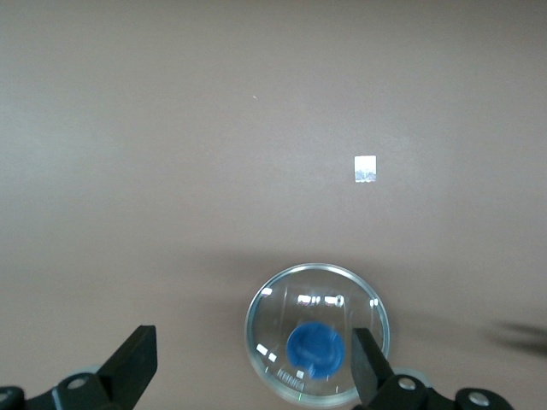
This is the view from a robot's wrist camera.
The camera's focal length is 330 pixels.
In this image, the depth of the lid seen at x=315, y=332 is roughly thirty-six centimetres.
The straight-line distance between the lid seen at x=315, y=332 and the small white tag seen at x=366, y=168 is twenty centimetres.
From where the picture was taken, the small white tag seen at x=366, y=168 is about thirty-nine centimetres away.
